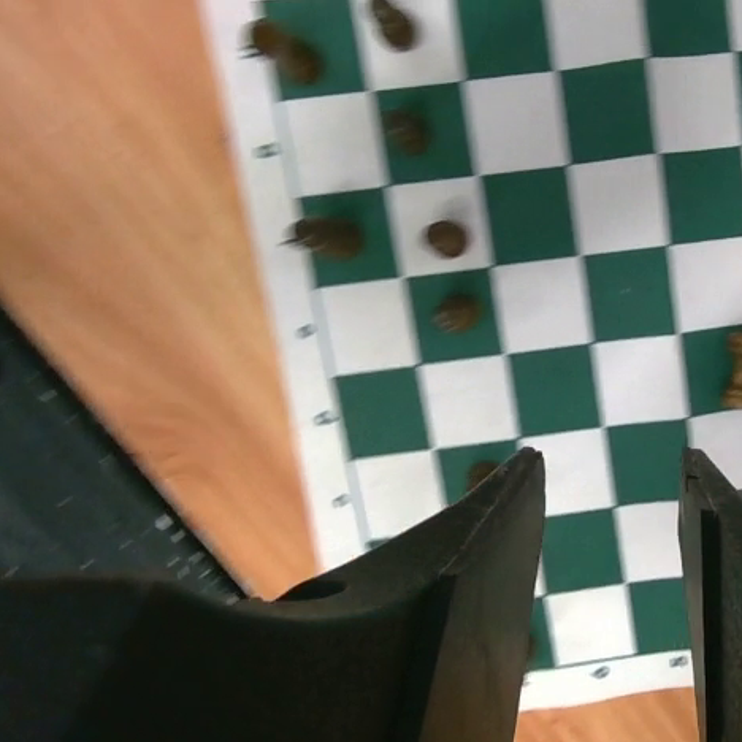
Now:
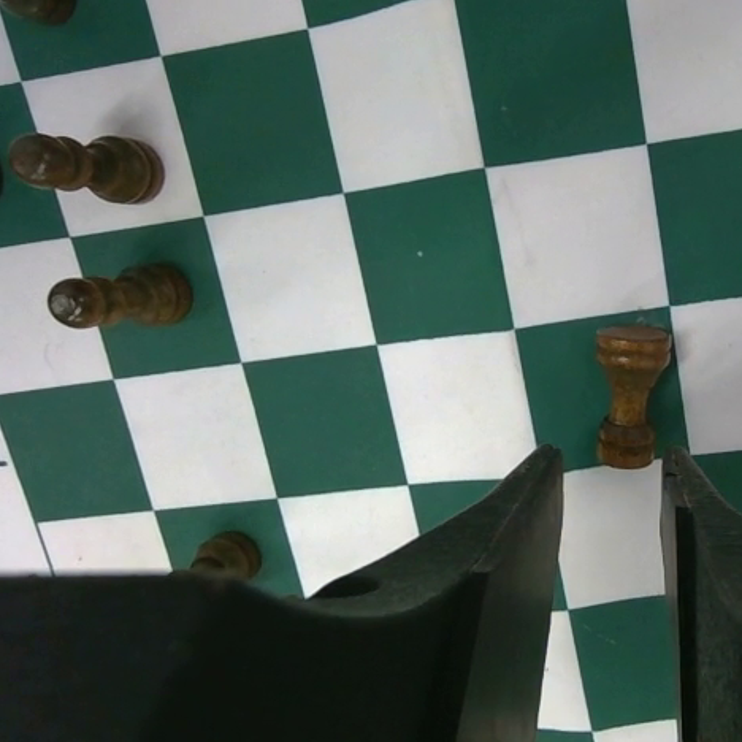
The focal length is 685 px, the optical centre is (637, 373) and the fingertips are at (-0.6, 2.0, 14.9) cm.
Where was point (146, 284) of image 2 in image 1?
[448, 306]
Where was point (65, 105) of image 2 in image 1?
[415, 200]
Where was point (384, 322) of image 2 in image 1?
[599, 330]
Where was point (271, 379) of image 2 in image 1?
[524, 364]
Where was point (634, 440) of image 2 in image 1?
out of view
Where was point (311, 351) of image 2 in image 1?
[552, 346]
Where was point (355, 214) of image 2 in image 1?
[586, 268]
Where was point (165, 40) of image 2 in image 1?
[484, 166]
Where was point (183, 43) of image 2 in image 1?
[494, 168]
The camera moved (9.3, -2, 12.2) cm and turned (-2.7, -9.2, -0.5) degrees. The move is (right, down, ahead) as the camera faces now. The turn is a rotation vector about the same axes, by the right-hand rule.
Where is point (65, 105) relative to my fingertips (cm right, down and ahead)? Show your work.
In image 1: (415, 200)
Lens distortion: small
Without the rotation = (415, 200) rotated by (2.7, 9.2, 0.5) degrees = (531, 171)
Disparity in x = 531 - 65 = 466 px
Pixels from centre = 531 - 637 = -106 px
Depth = (focal length * move right - pixels from centre * move ahead) / disparity = (685 * 9.3 - (-106) * 12.2) / 466 = (6370.5 - (-1293.2)) / 466 = 7663.7 / 466 = 16.4 cm
Right of the camera ~ -13.9 cm
Down from the camera ~ -6.5 cm
From the fingertips = (right, down, depth) - fingertips = (-13.9, -6.5, 16.4) - (-0.6, 2.0, 14.9) = (-13.3, -8.5, 1.5) cm
Between the fingers? no
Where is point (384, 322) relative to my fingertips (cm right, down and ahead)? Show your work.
In image 1: (599, 330)
Lens distortion: small
Without the rotation = (599, 330) rotated by (2.7, 9.2, 0.5) degrees = (710, 297)
Disparity in x = 710 - 384 = 326 px
Pixels from centre = 710 - 637 = 73 px
Depth = (focal length * move right - pixels from centre * move ahead) / disparity = (685 * 9.3 - 73 * 12.2) / 326 = (6370.5 - 890.6) / 326 = 5479.9 / 326 = 16.8 cm
Right of the camera = (x - centre x) * depth / focal length = (384 - 637) * 16.8 / 685 = -6.2 cm
Down from the camera = (y - centre y) * depth / focal length = (322 - 373) * 16.8 / 685 = -1.3 cm
From the fingertips = (right, down, depth) - fingertips = (-6.2, -1.3, 16.8) - (-0.6, 2.0, 14.9) = (-5.6, -3.3, 1.9) cm
Between the fingers? no
